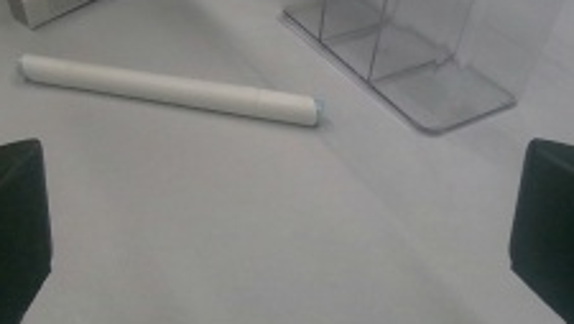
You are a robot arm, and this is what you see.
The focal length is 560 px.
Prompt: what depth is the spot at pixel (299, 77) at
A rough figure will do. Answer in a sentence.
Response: Its depth is about 28 centimetres.

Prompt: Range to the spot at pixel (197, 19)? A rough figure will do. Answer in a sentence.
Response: It's about 31 centimetres away.

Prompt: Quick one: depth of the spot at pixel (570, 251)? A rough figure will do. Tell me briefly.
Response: 9 centimetres from the camera.

